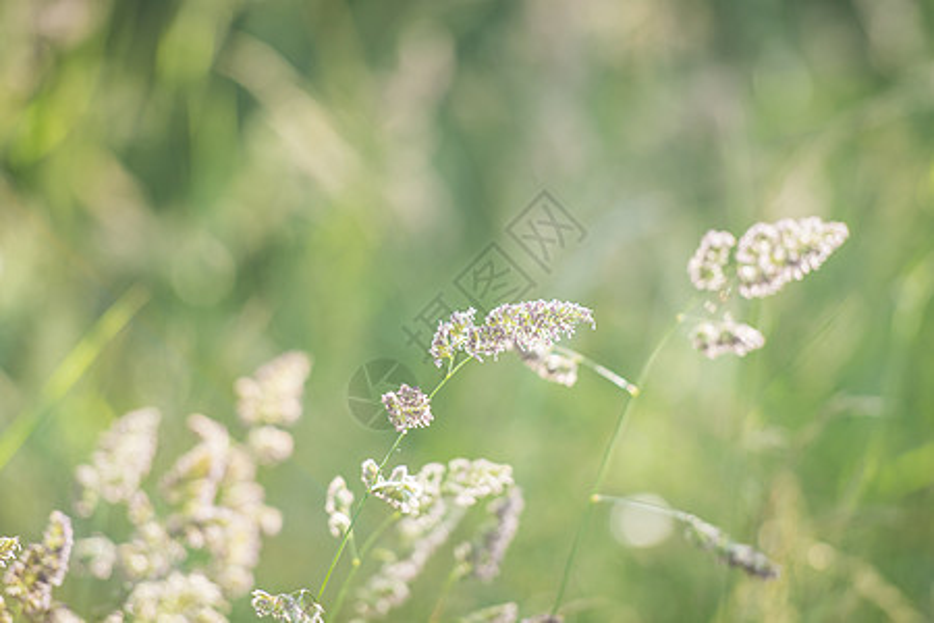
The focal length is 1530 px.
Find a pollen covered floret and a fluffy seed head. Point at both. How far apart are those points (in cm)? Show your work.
Pollen covered floret: pixel (783, 252), depth ≈ 39.5 cm
Fluffy seed head: pixel (729, 549), depth ≈ 39.3 cm
Difference in the image plane ≈ 7.8 cm
Depth difference = 39.5 − 39.3 = 0.2 cm
Distance = √(difference in the image plane² + depth difference²) = √(7.8² + 0.2²) = 7.8 cm
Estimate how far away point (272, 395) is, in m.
0.463
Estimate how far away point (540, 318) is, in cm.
38.3
